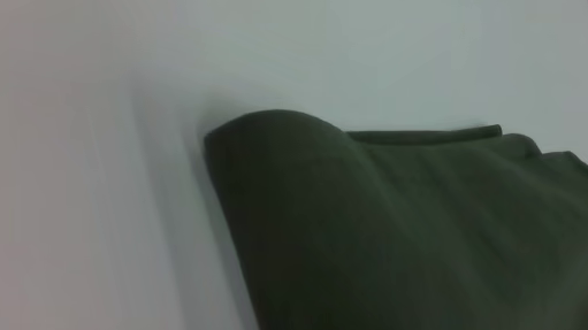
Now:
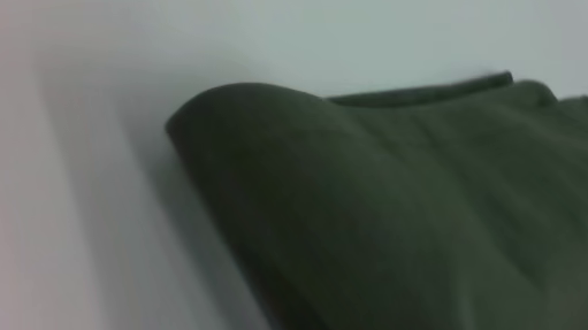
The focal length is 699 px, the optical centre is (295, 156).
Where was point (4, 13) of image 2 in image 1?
[89, 37]
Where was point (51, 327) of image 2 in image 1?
[115, 307]
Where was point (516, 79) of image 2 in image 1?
[504, 132]
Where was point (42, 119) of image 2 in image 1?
[115, 129]
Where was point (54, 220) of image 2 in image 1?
[121, 216]
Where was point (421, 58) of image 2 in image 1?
[422, 105]
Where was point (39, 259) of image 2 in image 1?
[108, 248]
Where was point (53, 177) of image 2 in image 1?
[122, 180]
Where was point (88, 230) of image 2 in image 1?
[146, 228]
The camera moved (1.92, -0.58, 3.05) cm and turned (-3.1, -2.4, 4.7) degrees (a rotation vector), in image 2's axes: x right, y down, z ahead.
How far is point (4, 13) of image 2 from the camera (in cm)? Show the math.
In image 1: (89, 37)
Lens distortion: small
Corrected for the turn = (89, 37) rotated by (3.1, 2.4, -4.7) degrees = (108, 16)
Parallax in x = 108 - 4 = 104 px
Pixels from centre = 108 - 295 = -187 px
Depth = (focal length * move right - pixels from centre * move ahead) / parallax = (699 * 1.92 - (-187) * 3.05) / 104 = (1342.08 - (-570.35)) / 104 = 1912.43 / 104 = 18.4 cm
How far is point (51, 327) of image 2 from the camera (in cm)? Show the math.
In image 1: (115, 307)
Lens distortion: small
Corrected for the turn = (115, 307) rotated by (3.1, 2.4, -4.7) degrees = (159, 279)
Parallax in x = 159 - 51 = 108 px
Pixels from centre = 159 - 295 = -136 px
Depth = (focal length * move right - pixels from centre * move ahead) / parallax = (699 * 1.92 - (-136) * 3.05) / 108 = (1342.08 - (-414.8)) / 108 = 1756.88 / 108 = 16.3 cm
